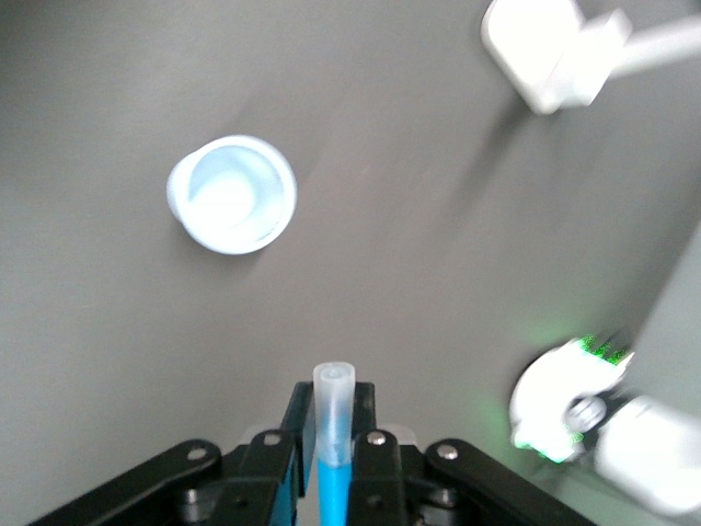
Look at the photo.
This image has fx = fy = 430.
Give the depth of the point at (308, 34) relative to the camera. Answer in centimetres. 42.7 centimetres.
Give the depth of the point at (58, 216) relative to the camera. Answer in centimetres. 36.1 centimetres.
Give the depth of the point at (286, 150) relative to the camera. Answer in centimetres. 44.1 centimetres.
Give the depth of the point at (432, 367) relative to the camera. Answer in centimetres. 59.2 centimetres.
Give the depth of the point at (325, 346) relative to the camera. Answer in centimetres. 50.8 centimetres.
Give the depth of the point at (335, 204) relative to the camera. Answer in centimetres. 47.8 centimetres.
